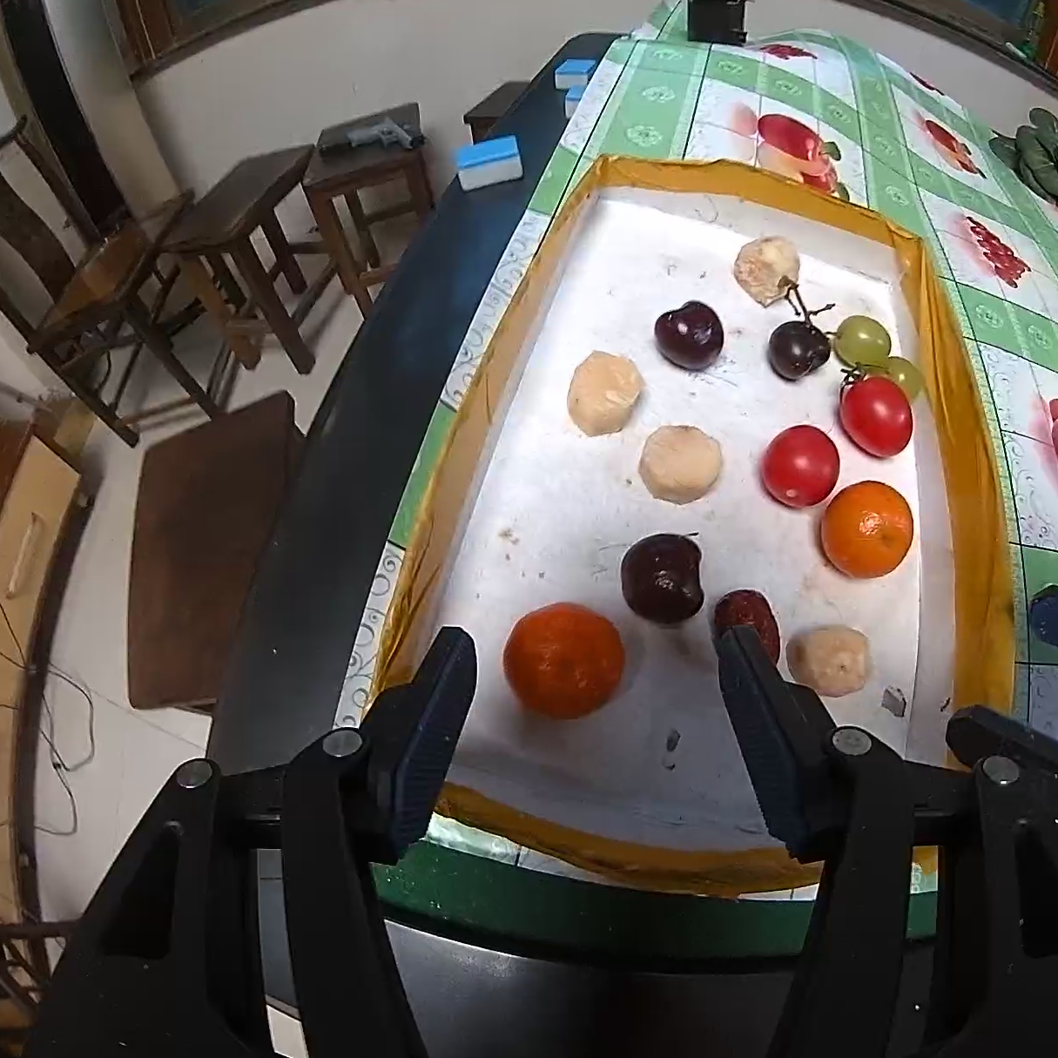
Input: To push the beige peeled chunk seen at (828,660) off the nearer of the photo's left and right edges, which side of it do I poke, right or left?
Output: left
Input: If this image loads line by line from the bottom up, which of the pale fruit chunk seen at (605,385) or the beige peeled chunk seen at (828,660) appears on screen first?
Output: the beige peeled chunk
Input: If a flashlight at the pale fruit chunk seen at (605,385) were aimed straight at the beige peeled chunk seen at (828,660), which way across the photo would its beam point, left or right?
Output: right
